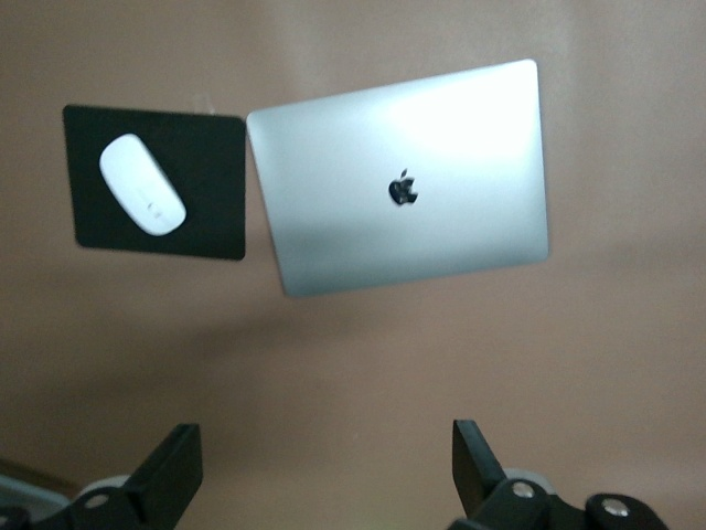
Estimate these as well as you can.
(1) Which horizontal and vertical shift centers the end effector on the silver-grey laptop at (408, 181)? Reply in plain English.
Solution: The gripper is lined up with the silver-grey laptop at (408, 181) once it moves 2.6 inches right and 5.1 inches up.
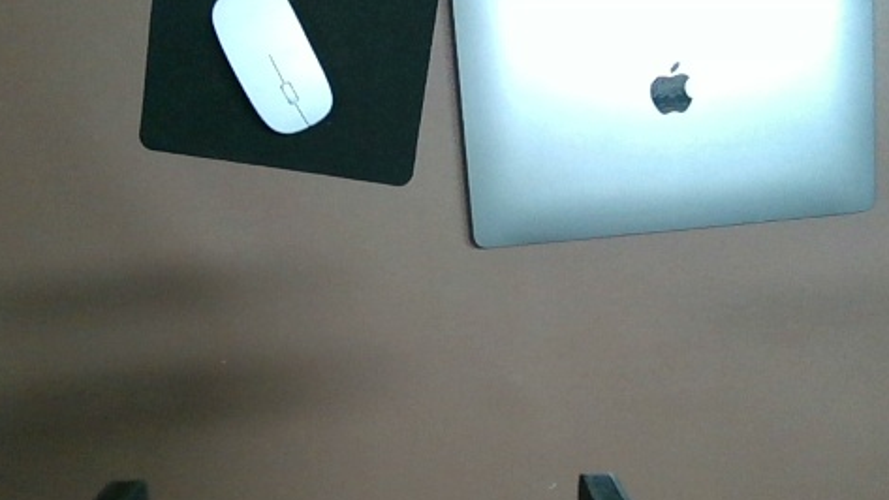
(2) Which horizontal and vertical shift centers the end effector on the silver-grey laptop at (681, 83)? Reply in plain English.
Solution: The gripper is lined up with the silver-grey laptop at (681, 83) once it moves 8.1 inches right and 5.0 inches up.
